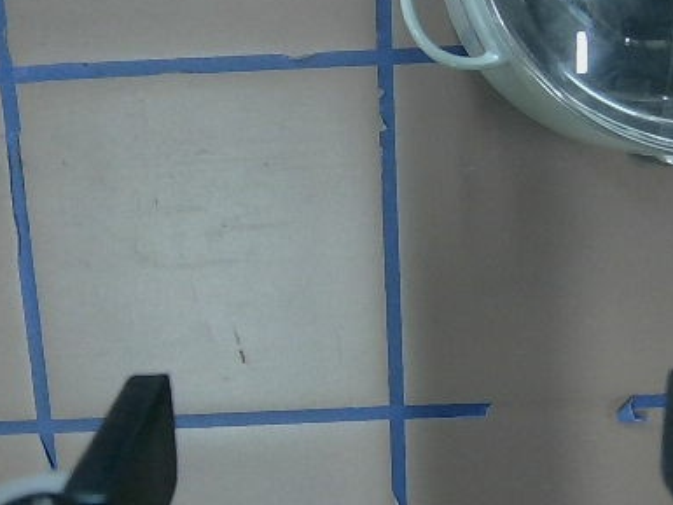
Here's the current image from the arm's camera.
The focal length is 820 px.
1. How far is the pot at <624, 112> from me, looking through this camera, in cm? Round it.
38 centimeters
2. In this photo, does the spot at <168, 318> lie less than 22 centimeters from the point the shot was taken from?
no
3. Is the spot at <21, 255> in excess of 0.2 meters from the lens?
yes
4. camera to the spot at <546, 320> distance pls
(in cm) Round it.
54 centimeters
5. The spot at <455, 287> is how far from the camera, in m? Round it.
0.54 meters
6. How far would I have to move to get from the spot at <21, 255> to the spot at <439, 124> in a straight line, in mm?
285 millimeters
